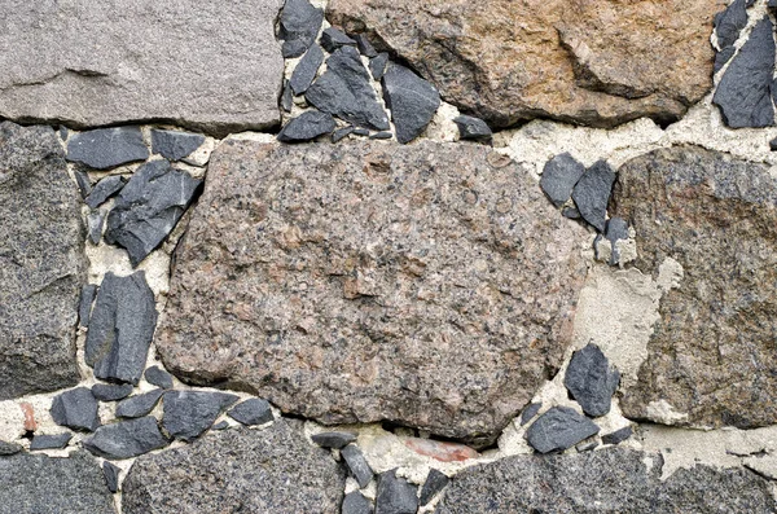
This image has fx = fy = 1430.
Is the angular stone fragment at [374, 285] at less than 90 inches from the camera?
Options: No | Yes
Yes
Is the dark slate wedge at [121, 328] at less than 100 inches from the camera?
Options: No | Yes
Yes
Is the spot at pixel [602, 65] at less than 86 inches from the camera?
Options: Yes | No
Yes
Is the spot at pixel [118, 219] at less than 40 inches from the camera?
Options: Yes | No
No
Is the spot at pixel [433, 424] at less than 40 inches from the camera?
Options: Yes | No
No
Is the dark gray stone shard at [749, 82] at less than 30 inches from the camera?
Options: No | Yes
No
